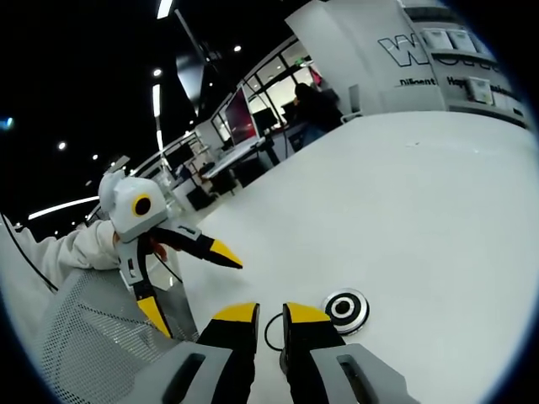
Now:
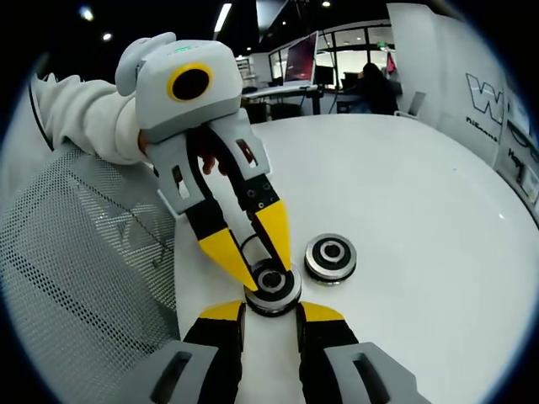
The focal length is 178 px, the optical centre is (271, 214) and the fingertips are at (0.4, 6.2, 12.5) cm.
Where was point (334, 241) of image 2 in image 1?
[341, 298]
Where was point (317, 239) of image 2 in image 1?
[325, 302]
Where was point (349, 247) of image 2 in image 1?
[355, 294]
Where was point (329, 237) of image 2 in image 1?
[335, 295]
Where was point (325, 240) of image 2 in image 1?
[332, 301]
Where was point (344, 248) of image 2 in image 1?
[352, 299]
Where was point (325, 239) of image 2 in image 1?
[332, 300]
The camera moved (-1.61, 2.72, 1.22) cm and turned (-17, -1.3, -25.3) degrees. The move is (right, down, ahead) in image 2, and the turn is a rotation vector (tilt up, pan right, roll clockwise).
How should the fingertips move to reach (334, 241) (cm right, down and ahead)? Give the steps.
Same point in image 1: (341, 298)
Lens distortion: significant, but it mostly cancels in the depth
Without the rotation = (341, 298) rotated by (17, 1.3, 25.3) degrees = (310, 261)
Disparity in x = 310 - 334 = -24 px
Pixels from centre = 310 - 271 = 39 px
Depth = (focal length · move right - pixels from centre · move ahead) / disparity = (178 · (-1.61) - 39 · 1.22) / (-24) = (-286.58 - 47.58) / (-24) = -334.16 / (-24) = 13.9 cm
Right of the camera ≈ 5.2 cm
Down from the camera ≈ 2.3 cm
Offset = (right, down, depth) - fingertips = (5.2, 2.3, 13.9) - (0.4, 6.2, 12.5) = (4.8, -3.9, 1.4) cm
Would the fingertips close on that exact spot? no
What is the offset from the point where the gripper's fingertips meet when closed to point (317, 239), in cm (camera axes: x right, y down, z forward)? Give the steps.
Same point in image 1: (325, 302)
Lens distortion: significant, but it mostly cancels in the depth
Without the rotation = (325, 302) rotated by (17, 1.3, 25.3) degrees = (296, 258)
Disparity in x = 296 - 317 = -21 px
Pixels from centre = 296 - 271 = 25 px
Depth = (focal length · move right - pixels from centre · move ahead) / disparity = (178 · (-1.61) - 25 · 1.22) / (-21) = (-286.58 - 30.5) / (-21) = -317.08 / (-21) = 15.1 cm
Right of the camera = (x - centre x) · depth / focal length = (317 - 271) · 15.1 / 178 = 3.9 cm
Down from the camera = (y - centre y) · depth / focal length = (239 - 214) · 15.1 / 178 = 2.1 cm
Offset = (right, down, depth) - fingertips = (3.9, 2.1, 15.1) - (0.4, 6.2, 12.5) = (3.5, -4.1, 2.6) cm
Would the fingertips close on that exact spot? no
